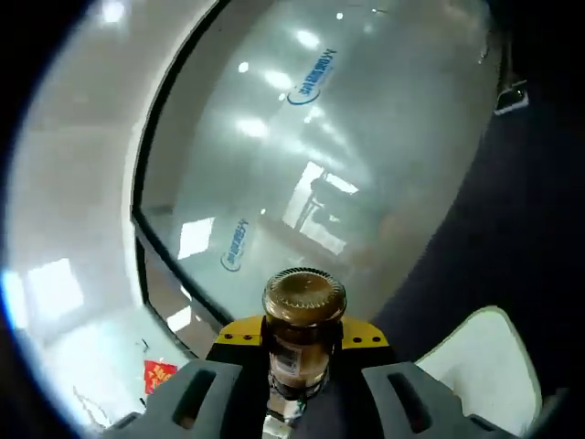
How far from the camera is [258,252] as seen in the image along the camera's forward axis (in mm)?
682

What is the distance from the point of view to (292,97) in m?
0.52

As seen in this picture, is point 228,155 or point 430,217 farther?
point 228,155

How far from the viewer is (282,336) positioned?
0.08 meters

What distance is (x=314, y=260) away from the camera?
61.0cm

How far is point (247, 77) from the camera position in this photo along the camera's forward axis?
56.0cm

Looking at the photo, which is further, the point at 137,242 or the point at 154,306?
the point at 154,306

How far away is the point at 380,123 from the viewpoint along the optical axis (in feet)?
1.49

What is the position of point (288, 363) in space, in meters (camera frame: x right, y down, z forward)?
(-0.008, 0.078, 0.088)

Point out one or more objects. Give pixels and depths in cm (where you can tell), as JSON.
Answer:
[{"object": "pepper shaker", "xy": [304, 319], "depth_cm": 7.5}, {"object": "frosted glass wall", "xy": [347, 146]}, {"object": "cutting board", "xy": [484, 366]}]

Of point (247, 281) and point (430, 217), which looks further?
point (247, 281)

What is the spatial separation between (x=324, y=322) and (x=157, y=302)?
6.772 ft

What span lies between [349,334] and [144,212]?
4.789ft

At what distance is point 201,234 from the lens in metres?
0.78

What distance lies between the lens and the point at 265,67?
20.76 inches

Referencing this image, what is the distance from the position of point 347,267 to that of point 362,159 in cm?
32.4

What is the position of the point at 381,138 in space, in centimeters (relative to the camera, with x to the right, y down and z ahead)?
(21.8, -23.8, 46.4)

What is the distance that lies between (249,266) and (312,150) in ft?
1.57
